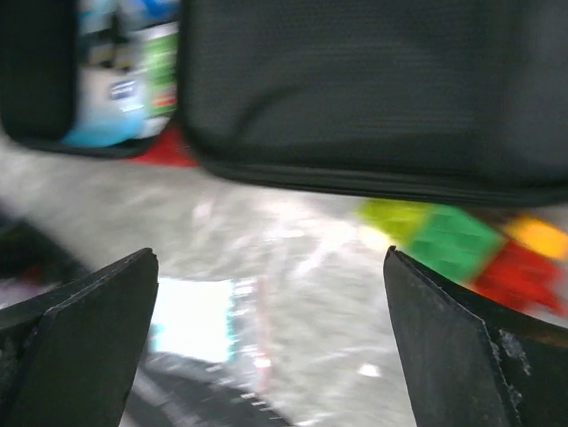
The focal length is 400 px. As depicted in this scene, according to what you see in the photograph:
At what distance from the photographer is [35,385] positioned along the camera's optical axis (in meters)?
0.077

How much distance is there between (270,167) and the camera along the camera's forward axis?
0.217 metres

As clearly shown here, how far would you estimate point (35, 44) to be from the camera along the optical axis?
33.2 centimetres

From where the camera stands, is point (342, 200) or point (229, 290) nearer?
point (342, 200)

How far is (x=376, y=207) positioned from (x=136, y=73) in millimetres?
233

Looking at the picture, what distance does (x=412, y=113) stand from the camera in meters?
0.196

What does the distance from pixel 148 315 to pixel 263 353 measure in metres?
0.187

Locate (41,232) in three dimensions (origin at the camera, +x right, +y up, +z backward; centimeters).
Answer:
(-29.0, -2.2, -47.0)

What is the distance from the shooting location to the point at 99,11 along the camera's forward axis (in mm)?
341

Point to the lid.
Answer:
(378, 69)

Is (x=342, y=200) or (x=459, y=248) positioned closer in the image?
(x=459, y=248)

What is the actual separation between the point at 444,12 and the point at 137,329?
19.5 centimetres

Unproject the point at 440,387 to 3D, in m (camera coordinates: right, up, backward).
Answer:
(0.038, -0.042, -0.096)

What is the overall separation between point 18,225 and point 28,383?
0.489 meters

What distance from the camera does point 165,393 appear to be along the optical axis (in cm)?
36.6

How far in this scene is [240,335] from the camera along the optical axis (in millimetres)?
319

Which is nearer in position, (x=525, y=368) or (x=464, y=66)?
(x=525, y=368)

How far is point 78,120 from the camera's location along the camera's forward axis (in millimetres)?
369
